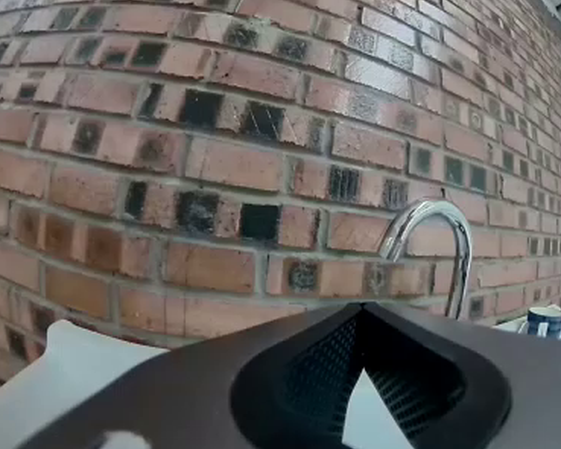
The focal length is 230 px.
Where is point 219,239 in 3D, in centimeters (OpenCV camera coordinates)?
(-7.0, 1.8, 27.7)

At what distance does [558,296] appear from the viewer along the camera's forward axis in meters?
0.347

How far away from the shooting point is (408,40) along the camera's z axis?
0.285m

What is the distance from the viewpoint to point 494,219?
1.025 feet

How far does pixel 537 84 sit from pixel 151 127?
0.958 meters

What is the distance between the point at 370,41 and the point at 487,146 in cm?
30.6

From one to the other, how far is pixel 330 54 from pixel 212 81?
0.562 feet

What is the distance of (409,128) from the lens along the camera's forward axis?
29.1 centimetres

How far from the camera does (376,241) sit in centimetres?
29.2

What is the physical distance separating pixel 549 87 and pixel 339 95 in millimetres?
834

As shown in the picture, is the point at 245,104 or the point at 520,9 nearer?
the point at 245,104

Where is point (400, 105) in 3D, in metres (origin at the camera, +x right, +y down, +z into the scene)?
(0.176, -0.185, 0.289)

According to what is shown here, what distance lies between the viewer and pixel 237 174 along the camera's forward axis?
27.5 centimetres

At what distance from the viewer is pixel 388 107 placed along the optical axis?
28.7 cm

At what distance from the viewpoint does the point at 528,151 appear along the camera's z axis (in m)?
0.319

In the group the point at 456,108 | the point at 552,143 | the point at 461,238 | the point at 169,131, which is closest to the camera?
the point at 461,238

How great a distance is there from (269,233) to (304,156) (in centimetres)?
10.5

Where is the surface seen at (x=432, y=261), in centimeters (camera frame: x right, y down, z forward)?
(23.0, 6.4, 30.2)

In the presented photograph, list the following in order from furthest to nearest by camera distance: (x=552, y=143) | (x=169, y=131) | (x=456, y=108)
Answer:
(x=552, y=143), (x=456, y=108), (x=169, y=131)

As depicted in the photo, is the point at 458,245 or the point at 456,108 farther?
the point at 456,108

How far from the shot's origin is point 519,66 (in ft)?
1.023

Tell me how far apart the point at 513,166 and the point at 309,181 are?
461mm
